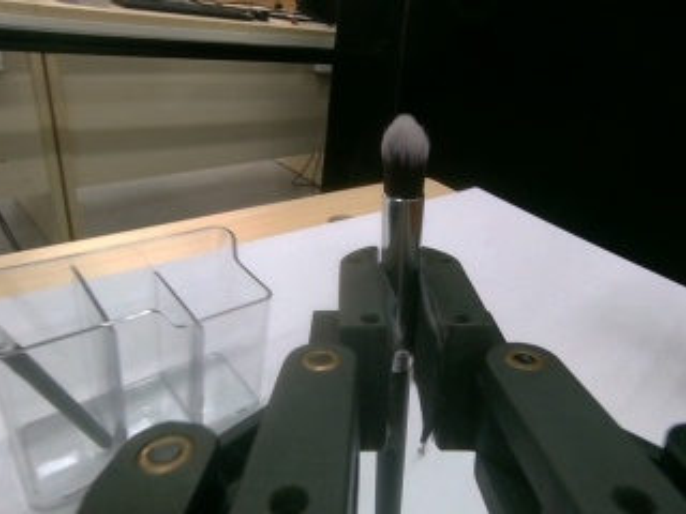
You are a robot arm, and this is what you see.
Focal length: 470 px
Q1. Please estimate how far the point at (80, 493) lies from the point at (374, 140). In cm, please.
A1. 147.7 centimeters

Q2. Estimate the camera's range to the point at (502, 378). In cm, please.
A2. 6.6 centimeters

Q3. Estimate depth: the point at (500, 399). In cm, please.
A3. 6.4 centimeters

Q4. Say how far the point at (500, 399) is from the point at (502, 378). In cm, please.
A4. 0.3 centimeters

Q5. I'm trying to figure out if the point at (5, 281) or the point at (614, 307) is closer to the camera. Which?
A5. the point at (5, 281)

